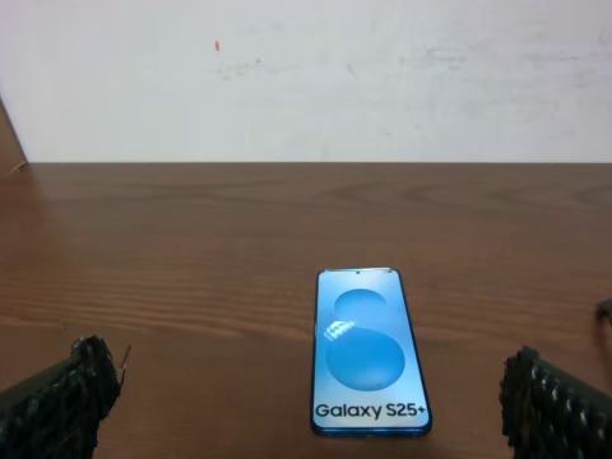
Prompt: what sideways move puts the gripper in line with the phone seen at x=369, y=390? Give it in metres.
Response: right 0.040

Prompt: fingertips to the phone, forward component along the gripper's axis only? Give it in metres. Number only.
Response: 0.125

Prompt: Need the vertical delta between the gripper's pointing axis and the phone in gripper coordinates. Give it in metres.
Response: down 0.140

